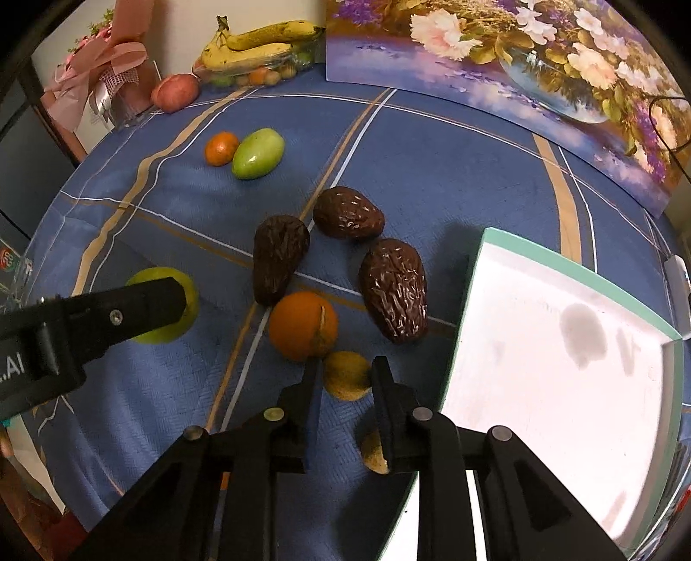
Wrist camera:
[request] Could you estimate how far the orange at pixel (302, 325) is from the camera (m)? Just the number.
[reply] 0.124
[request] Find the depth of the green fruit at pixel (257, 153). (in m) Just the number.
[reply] 0.179
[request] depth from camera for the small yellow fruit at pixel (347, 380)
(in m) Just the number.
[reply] 0.116
